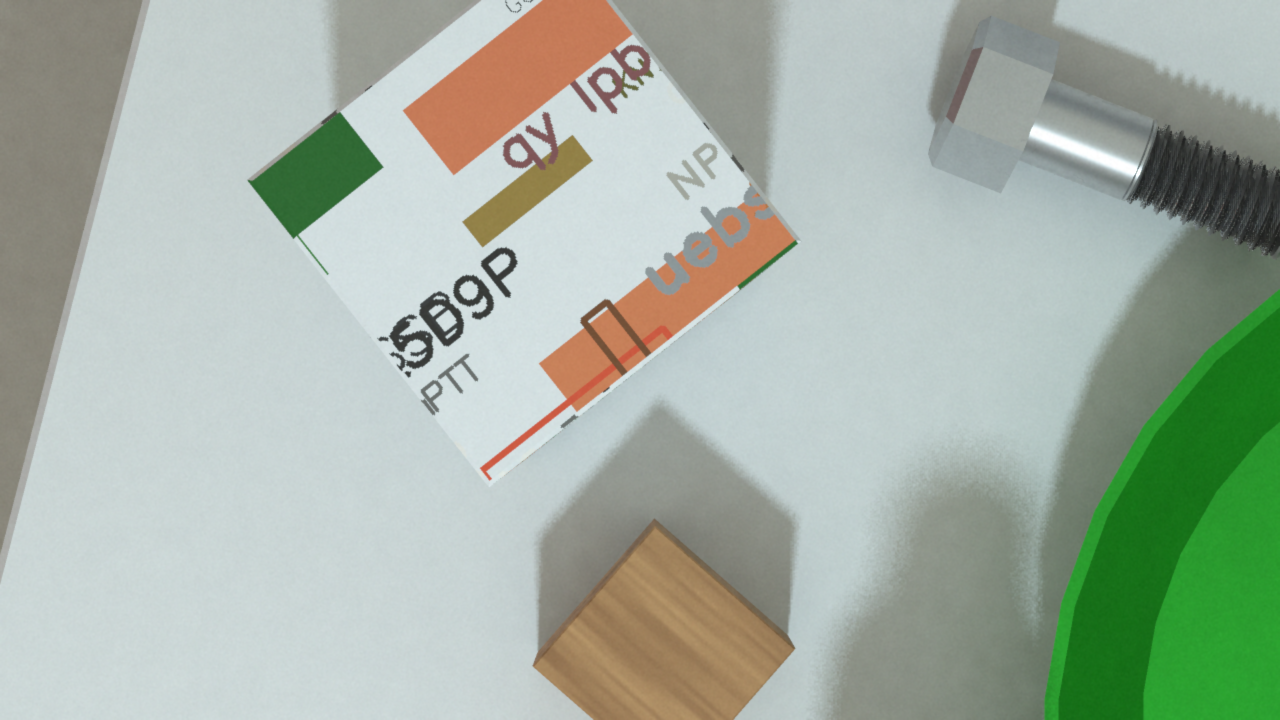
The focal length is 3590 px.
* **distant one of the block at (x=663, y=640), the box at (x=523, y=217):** the block
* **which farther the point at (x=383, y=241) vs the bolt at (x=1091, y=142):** the bolt at (x=1091, y=142)
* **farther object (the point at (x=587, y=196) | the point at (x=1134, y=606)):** the point at (x=1134, y=606)
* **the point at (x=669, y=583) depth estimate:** 77.1 cm
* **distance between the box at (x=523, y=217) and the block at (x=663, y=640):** 17.7 cm
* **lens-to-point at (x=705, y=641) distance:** 77.1 cm
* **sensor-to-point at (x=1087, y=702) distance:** 78.0 cm
